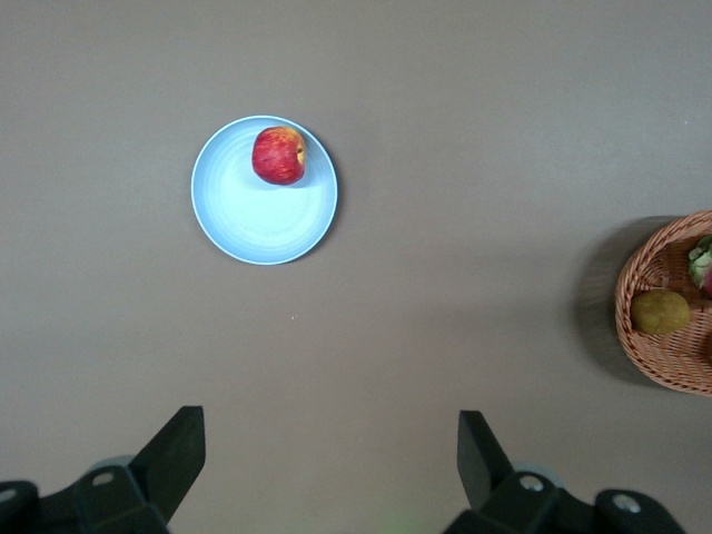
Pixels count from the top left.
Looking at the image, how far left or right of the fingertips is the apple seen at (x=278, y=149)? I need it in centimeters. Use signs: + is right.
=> -9.2
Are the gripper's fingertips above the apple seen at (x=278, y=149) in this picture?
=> no
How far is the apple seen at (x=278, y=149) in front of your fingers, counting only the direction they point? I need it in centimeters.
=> 39.4
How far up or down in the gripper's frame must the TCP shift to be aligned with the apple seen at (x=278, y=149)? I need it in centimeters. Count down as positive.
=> -18.2
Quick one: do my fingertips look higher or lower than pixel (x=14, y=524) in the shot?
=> higher
